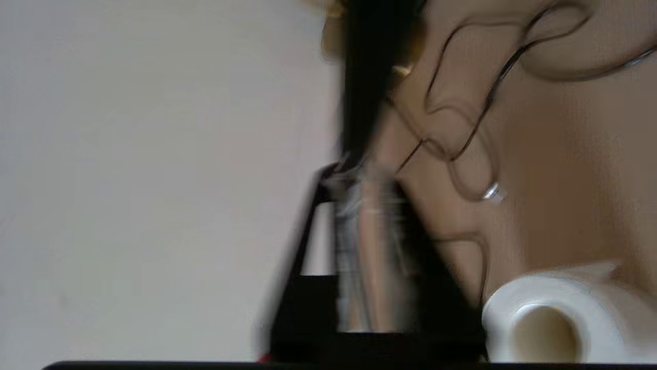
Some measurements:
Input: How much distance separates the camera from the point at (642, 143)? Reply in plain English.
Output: The point at (642, 143) is at a depth of 26 centimetres.
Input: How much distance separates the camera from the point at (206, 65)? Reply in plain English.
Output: The point at (206, 65) is at a depth of 46 centimetres.
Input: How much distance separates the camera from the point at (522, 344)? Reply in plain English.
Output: The point at (522, 344) is at a depth of 22 centimetres.
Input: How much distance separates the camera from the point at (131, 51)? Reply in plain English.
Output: The point at (131, 51) is at a depth of 42 centimetres.
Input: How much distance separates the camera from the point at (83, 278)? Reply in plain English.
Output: The point at (83, 278) is at a depth of 36 centimetres.
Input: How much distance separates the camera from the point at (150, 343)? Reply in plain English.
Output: The point at (150, 343) is at a depth of 37 centimetres.
